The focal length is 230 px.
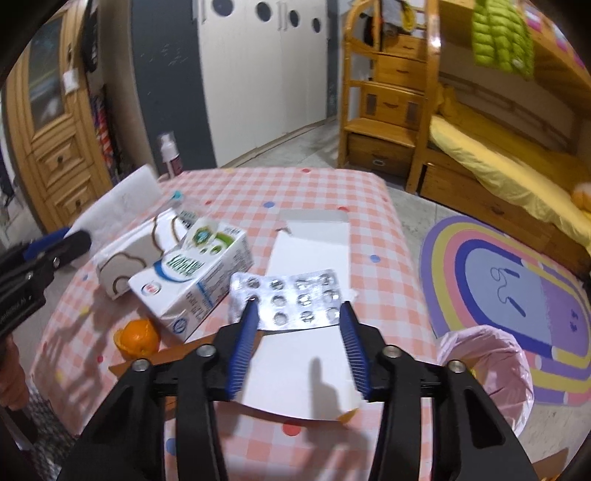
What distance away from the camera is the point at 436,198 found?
1052 mm

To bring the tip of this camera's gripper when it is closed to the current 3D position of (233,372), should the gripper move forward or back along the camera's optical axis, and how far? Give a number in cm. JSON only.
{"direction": "back", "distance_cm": 5.9}

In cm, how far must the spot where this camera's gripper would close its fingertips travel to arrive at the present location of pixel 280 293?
6.9

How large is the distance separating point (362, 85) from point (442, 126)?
57.5cm

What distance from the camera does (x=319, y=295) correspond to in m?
0.20

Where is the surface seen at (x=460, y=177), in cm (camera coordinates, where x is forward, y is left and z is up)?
(90.0, -82.6, 37.6)

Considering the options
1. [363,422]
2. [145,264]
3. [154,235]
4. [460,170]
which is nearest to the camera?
[363,422]

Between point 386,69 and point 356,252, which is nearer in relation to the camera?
point 356,252

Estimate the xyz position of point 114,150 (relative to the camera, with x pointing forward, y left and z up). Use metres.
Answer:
(0.916, 1.087, 0.598)

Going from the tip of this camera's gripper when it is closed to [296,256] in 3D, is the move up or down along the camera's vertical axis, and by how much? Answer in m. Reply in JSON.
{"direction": "up", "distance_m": 0.031}

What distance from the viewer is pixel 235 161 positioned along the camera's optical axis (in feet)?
4.45

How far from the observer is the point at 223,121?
3.694 ft

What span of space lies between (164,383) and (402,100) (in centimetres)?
158.0

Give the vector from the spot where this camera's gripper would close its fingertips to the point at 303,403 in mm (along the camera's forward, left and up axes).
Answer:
(0, -2, -65)

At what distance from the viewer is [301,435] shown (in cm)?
11.3

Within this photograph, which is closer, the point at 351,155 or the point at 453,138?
the point at 453,138

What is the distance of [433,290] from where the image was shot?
683mm

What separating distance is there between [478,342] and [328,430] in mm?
372

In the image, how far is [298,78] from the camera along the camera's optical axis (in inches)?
58.43

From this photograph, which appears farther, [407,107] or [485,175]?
[407,107]

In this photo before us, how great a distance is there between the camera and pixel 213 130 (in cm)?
109.6

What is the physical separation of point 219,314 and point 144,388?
0.432 feet

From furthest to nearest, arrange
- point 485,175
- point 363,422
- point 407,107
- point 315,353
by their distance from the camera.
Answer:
1. point 407,107
2. point 485,175
3. point 315,353
4. point 363,422

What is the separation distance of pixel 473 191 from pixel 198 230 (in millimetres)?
1251

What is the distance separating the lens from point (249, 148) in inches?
56.23

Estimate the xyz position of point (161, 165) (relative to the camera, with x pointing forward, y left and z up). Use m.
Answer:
(0.913, 0.673, 0.422)

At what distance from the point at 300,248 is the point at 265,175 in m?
0.19
